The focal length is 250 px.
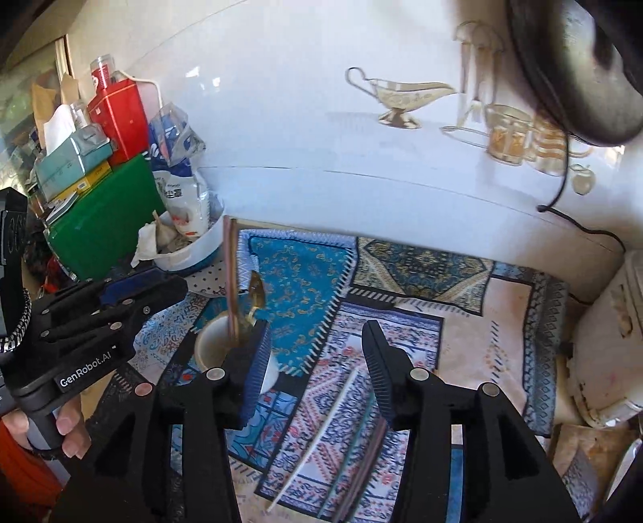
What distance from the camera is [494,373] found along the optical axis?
275mm

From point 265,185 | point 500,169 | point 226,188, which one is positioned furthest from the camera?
point 226,188

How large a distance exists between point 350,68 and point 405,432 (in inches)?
18.21

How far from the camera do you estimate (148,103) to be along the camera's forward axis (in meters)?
0.364

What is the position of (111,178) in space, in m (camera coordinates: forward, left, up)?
(0.360, 0.420, 0.180)

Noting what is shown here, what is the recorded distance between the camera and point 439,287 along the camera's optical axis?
0.397 metres

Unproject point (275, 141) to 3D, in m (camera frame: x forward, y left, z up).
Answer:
(0.355, 0.061, 0.196)

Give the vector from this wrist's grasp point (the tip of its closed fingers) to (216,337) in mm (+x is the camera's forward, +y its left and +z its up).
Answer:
(166, 128, -56)

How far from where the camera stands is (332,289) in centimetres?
42.4

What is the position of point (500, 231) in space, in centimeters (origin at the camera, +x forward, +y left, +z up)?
(29.6, -28.2, 5.2)

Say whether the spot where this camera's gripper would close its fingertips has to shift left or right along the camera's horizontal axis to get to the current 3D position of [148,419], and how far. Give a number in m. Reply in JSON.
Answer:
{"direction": "left", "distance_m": 0.048}

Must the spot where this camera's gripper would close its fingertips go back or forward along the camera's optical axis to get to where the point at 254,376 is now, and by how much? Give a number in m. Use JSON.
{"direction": "back", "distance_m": 0.048}

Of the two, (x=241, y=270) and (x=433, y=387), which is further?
(x=241, y=270)

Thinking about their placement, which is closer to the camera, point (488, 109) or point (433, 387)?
point (433, 387)

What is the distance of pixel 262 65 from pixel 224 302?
0.399 meters

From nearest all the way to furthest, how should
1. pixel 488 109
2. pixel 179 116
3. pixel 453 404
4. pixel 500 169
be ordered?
1. pixel 453 404
2. pixel 488 109
3. pixel 500 169
4. pixel 179 116

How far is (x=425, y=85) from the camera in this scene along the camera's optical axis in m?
0.212

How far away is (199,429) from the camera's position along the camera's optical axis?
0.167 ft

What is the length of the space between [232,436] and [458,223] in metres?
0.449

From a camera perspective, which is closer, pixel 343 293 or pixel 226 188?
pixel 343 293

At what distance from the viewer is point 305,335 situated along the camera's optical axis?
37.1 cm

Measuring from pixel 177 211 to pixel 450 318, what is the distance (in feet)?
1.613

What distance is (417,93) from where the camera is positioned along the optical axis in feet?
0.732

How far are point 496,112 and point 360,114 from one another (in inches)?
7.00

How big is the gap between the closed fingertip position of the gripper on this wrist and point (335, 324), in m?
0.256

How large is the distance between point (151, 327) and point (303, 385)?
32.0cm

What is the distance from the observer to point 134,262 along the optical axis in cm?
39.9
